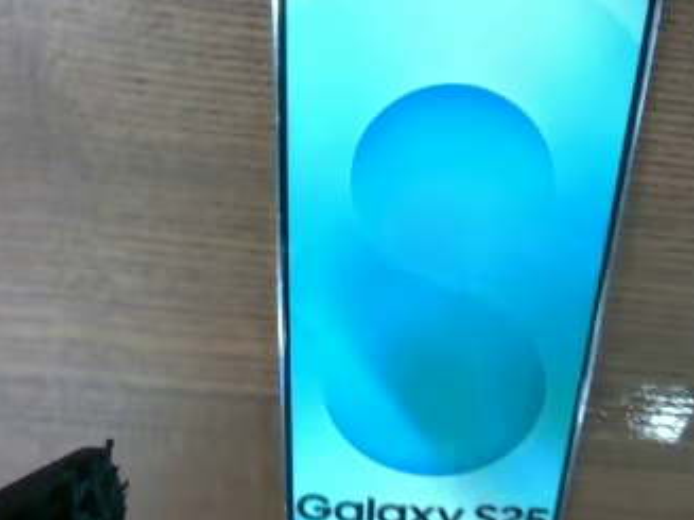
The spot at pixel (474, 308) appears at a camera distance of 15.0 cm.
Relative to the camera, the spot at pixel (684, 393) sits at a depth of 16.5 cm.
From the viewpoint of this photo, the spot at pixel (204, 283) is 16.5 cm away.
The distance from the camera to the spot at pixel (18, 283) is 17.0 cm.
